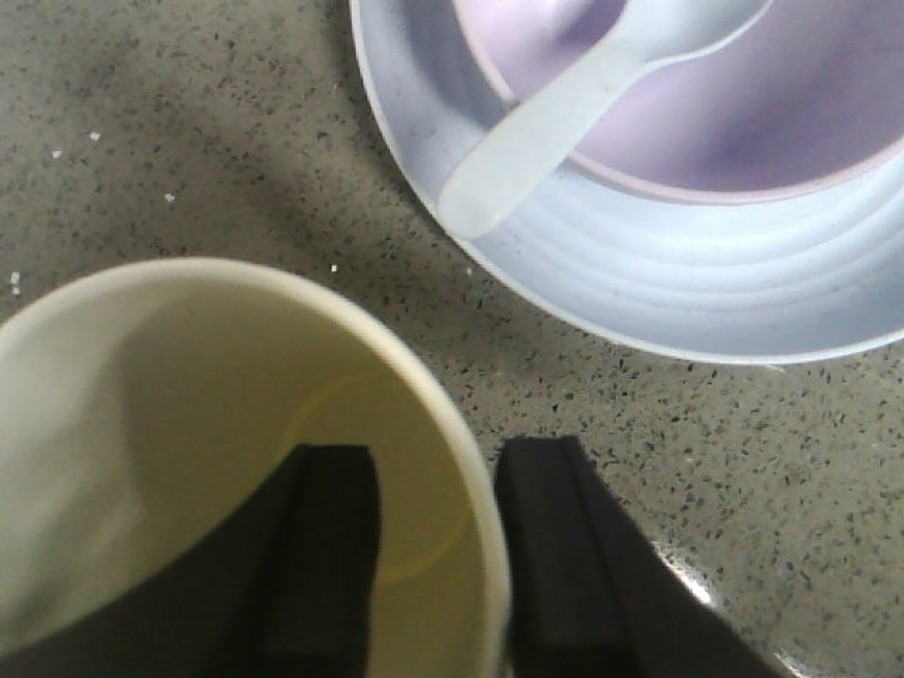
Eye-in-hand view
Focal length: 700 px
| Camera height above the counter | 23.0 cm |
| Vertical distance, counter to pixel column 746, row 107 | 2.9 cm |
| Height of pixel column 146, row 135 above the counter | 0.0 cm |
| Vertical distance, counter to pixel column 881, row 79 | 5.3 cm |
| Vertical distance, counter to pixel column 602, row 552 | 14.4 cm |
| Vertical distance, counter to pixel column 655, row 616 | 15.7 cm |
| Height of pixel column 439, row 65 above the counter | 1.9 cm |
